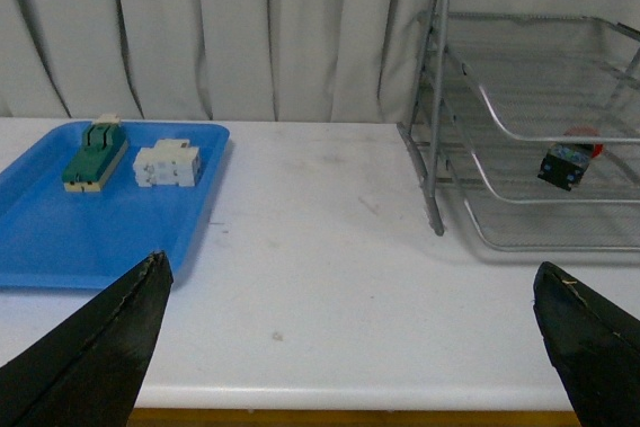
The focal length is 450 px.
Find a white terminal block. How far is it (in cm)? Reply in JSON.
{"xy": [168, 165], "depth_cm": 57.7}
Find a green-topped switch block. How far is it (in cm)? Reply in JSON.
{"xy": [94, 153], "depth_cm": 60.1}
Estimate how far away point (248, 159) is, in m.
0.660
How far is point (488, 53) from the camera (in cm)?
67.4
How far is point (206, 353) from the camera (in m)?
0.380
